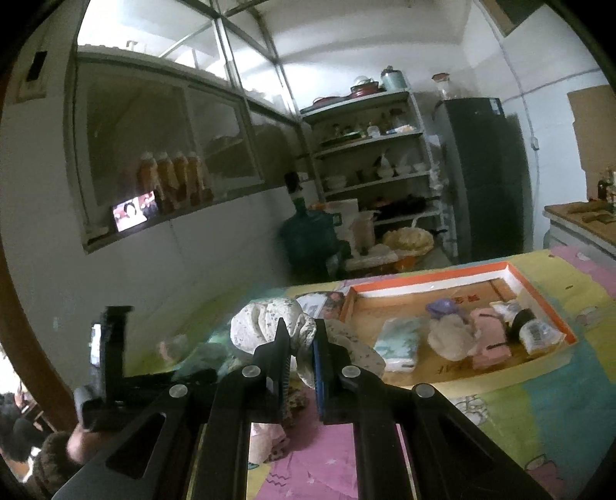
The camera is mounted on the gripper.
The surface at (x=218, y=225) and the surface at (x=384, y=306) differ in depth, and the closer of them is the surface at (x=384, y=306).
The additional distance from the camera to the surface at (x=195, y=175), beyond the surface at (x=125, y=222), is 210 mm.
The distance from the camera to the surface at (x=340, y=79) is 1823 mm.
